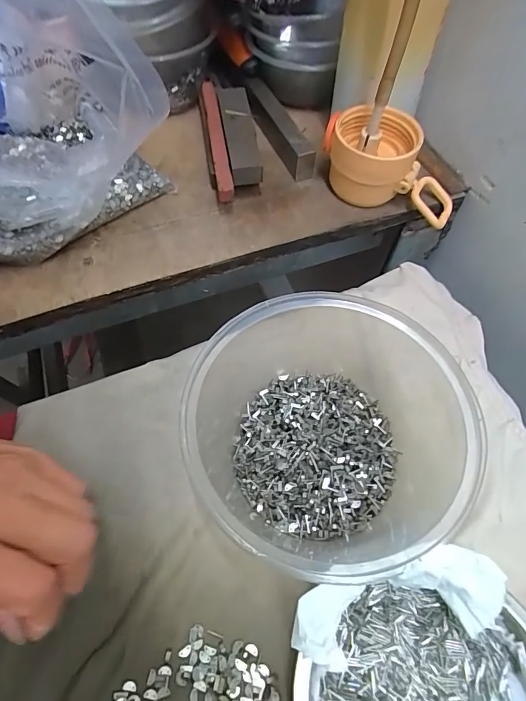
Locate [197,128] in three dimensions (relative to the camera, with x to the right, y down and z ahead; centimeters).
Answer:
(-6.2, -20.8, 37.5)

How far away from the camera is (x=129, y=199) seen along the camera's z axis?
31.1cm

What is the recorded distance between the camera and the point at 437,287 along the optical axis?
327 mm

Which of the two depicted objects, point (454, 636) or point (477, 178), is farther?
point (477, 178)

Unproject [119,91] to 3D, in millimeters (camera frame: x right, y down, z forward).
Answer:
(-96, -173, 267)

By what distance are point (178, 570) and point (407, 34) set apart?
34.0 centimetres

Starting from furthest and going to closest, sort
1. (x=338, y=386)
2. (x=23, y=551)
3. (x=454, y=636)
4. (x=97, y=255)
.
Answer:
(x=97, y=255) > (x=338, y=386) > (x=454, y=636) > (x=23, y=551)

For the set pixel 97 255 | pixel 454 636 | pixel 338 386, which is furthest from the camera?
pixel 97 255

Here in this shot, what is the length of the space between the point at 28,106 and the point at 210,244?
184mm

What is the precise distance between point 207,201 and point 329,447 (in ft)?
0.727

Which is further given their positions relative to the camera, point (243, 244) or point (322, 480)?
point (243, 244)

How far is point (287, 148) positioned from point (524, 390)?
317 millimetres

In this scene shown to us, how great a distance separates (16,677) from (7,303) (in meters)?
0.218

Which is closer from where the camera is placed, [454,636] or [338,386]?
[454,636]

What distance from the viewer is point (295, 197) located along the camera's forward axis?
0.330m

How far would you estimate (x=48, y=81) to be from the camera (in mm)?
306

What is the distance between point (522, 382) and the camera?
0.389 m

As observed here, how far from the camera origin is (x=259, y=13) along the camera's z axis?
327mm

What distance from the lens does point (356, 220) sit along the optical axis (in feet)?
1.040

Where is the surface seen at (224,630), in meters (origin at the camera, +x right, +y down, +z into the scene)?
(-0.020, 0.143, 0.205)

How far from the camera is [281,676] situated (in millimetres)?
197

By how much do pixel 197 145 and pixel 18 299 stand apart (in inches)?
8.12

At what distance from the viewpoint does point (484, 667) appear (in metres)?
0.200
